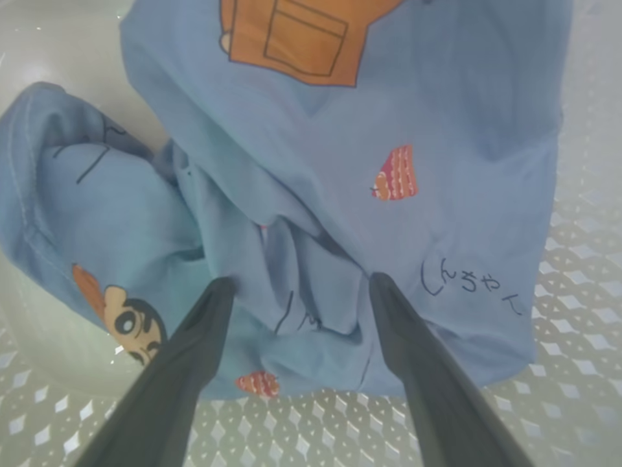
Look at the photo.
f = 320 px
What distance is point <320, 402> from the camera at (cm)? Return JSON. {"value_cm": 17}
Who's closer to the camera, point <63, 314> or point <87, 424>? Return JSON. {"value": "point <87, 424>"}
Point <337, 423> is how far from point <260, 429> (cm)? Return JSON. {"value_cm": 4}
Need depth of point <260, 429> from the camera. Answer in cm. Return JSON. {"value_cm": 16}
